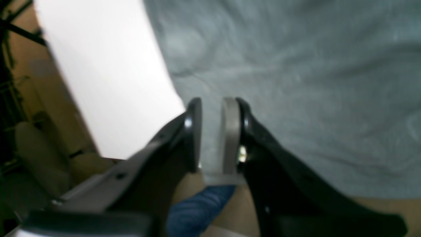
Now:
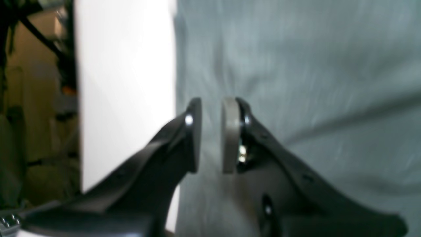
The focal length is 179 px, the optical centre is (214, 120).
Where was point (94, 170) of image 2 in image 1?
[106, 138]
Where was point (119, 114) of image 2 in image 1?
[103, 73]
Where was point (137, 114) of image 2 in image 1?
[118, 65]
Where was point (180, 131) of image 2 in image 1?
on the gripper
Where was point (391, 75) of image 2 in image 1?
out of view
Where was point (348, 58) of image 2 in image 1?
out of view
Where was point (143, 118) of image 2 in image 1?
[125, 67]
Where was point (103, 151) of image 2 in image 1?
[105, 117]
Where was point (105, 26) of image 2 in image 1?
out of view
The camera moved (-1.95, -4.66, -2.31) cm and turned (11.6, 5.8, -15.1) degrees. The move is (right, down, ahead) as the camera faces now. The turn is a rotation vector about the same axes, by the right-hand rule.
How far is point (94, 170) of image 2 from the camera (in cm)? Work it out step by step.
Match in image 1: (106, 138)
Lens distortion: small
Corrected for the turn = (106, 138) rotated by (-11.6, -5.8, 15.1) degrees = (70, 143)
Disparity in y = 143 - 170 = -27 px
Pixels from centre = 143 - 120 = 23 px
Depth = (focal length * move down - pixels from centre * move ahead) / disparity = (179 * (-4.66) - 23 * (-2.31)) / (-27) = (-834.14 - (-53.13)) / (-27) = -781.01 / (-27) = 28.9 cm
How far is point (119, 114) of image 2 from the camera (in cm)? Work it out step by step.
Match in image 1: (103, 73)
Lens distortion: small
Corrected for the turn = (103, 73) rotated by (-11.6, -5.8, 15.1) degrees = (95, 78)
Disparity in y = 78 - 114 = -36 px
Pixels from centre = 78 - 120 = -42 px
Depth = (focal length * move down - pixels from centre * move ahead) / disparity = (179 * (-4.66) - (-42) * (-2.31)) / (-36) = (-834.14 - 97.02) / (-36) = -931.16 / (-36) = 25.9 cm
